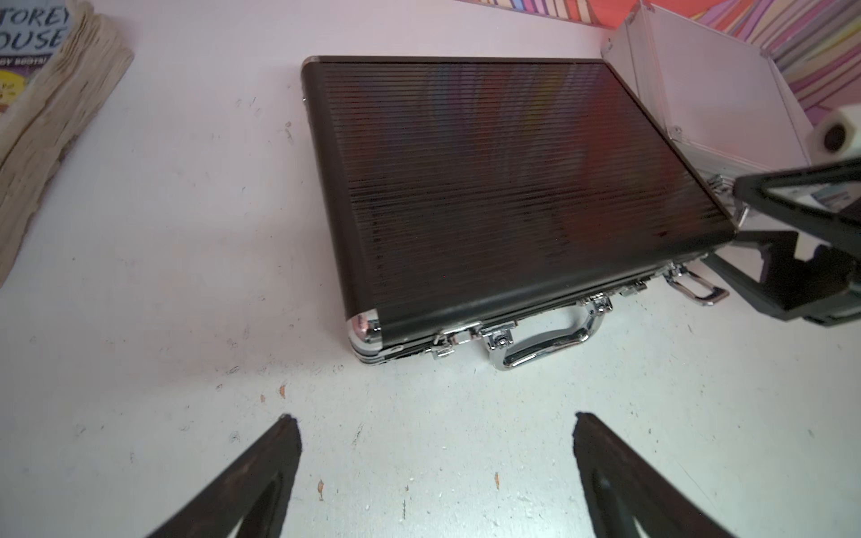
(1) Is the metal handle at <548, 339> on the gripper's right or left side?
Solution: Right.
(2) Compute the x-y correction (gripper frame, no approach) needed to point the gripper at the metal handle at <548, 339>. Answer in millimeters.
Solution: 100 millimeters right, then 82 millimeters down.
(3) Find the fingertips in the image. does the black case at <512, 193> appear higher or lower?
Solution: Higher.
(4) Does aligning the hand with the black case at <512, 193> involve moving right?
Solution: Yep.
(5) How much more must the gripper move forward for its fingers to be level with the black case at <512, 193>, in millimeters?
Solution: 149 millimeters.
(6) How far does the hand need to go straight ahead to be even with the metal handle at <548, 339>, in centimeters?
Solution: 14.1 centimeters.
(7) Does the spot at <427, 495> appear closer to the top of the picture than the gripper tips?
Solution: Nope.
